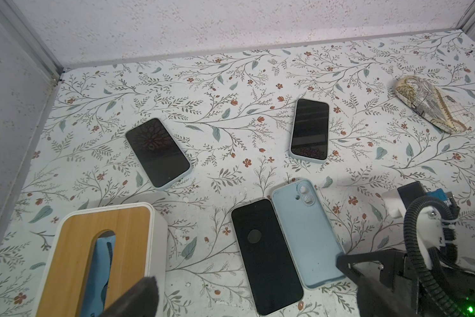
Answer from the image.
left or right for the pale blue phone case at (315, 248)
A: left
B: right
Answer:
B: right
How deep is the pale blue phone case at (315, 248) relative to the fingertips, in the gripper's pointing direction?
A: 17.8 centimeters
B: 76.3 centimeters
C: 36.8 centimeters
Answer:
A: 17.8 centimeters
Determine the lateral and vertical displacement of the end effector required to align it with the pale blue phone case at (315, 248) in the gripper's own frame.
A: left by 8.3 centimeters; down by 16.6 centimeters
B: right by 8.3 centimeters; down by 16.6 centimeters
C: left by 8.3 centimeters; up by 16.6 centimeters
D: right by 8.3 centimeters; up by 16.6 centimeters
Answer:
B: right by 8.3 centimeters; down by 16.6 centimeters
